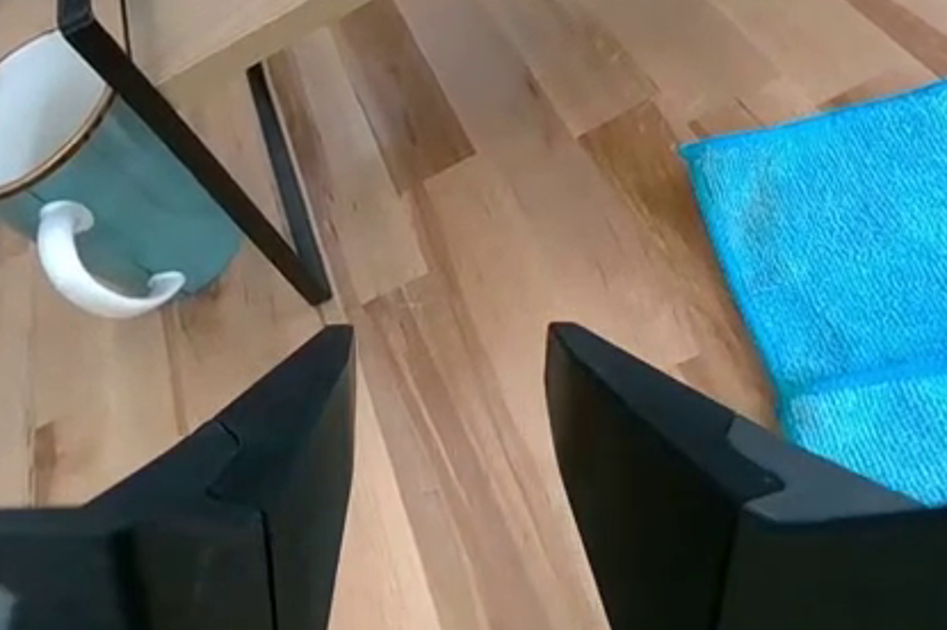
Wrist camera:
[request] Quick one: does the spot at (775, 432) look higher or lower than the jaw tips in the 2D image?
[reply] Lower.
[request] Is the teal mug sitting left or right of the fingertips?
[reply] left
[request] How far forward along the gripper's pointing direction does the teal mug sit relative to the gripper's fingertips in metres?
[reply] 0.19
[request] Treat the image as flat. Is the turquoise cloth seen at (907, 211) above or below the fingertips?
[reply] Above.
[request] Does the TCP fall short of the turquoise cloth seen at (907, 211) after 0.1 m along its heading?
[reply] Yes.
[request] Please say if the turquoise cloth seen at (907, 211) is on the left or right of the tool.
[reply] right
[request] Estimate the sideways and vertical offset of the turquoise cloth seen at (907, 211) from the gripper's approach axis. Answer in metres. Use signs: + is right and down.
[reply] (0.18, 0.03)
